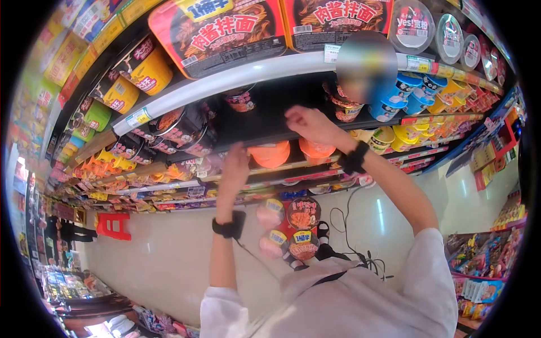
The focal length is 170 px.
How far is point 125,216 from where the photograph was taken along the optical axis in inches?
67.47

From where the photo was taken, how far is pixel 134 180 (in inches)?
30.28

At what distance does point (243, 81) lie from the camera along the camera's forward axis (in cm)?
30.9

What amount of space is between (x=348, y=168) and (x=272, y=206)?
55.8 centimetres

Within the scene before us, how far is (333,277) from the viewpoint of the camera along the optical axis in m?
0.425

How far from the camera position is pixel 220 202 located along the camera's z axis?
0.344 meters

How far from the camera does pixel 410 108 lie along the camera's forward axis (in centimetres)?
43.0

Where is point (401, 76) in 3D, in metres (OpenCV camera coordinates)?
(0.334, -0.223, 0.292)

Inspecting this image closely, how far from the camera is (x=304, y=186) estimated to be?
117.2 centimetres

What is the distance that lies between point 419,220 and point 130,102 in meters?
0.722

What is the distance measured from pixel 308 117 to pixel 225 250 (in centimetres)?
34.4

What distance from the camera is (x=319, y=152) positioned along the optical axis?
1.986 ft

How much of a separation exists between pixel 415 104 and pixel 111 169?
132.2 centimetres

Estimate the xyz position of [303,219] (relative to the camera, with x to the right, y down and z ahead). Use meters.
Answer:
(0.147, 0.229, 0.691)

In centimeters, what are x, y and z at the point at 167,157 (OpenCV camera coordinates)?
(-39.8, -2.9, 59.5)

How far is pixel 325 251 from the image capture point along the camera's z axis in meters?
1.129
